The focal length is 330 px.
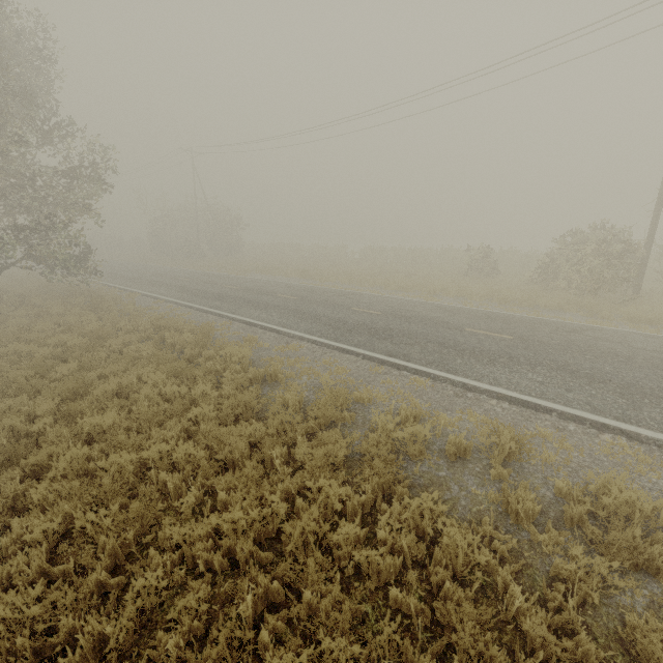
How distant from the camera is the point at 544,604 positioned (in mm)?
3699

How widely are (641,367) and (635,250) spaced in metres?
9.29

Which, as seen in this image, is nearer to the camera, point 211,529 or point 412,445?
point 211,529

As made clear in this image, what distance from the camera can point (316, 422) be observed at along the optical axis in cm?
660

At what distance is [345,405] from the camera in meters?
7.31

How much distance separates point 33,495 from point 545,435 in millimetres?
8357

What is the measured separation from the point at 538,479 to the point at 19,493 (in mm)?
8106

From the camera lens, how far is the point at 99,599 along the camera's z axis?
3.77 m

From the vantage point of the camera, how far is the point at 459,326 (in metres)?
11.8

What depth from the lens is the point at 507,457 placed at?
5.61m

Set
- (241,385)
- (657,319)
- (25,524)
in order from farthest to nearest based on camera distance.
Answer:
1. (657,319)
2. (241,385)
3. (25,524)

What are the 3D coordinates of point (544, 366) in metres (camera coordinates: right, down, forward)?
(5.53, 0.90, 8.61)

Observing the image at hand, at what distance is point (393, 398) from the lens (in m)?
7.73

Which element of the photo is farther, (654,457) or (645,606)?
(654,457)

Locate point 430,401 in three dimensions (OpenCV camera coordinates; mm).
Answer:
(2257, 1595, 7562)

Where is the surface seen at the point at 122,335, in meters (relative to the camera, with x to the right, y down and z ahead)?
(-7.92, 0.14, 12.57)

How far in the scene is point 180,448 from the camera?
5590mm

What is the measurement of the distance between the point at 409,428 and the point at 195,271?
2654cm

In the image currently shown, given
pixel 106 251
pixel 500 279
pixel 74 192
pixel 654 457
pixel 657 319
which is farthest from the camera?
pixel 106 251

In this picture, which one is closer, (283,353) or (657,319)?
(283,353)

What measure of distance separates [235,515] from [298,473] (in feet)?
3.87

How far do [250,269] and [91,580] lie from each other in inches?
1007

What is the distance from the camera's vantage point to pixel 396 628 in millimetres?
3324
